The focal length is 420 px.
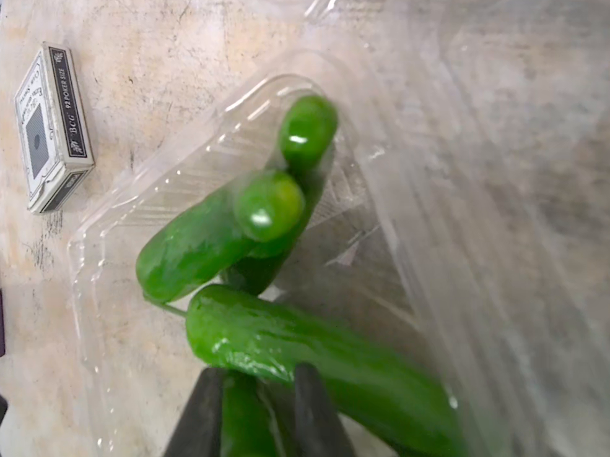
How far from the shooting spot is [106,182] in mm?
233

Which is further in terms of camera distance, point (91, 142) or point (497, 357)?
point (91, 142)

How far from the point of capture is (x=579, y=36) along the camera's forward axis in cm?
10.2

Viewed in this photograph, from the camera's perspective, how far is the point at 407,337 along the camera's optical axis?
136 mm

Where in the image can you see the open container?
(127, 201)

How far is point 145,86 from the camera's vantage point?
0.206 m

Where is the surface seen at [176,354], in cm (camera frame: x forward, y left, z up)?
(20.3, 6.3, -5.5)

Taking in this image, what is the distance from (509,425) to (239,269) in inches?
3.13

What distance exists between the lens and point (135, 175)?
21.5 centimetres

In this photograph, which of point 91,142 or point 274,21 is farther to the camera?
point 91,142

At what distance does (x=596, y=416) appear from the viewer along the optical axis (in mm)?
111

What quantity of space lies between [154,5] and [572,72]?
0.609 ft

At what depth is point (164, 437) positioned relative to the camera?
0.700ft

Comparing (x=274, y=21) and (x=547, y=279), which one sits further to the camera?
(x=274, y=21)

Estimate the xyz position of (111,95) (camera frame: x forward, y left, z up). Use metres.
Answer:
(0.227, 0.115, 0.073)

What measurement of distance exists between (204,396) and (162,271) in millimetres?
51

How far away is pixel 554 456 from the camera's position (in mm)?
118

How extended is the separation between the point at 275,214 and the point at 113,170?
169 millimetres
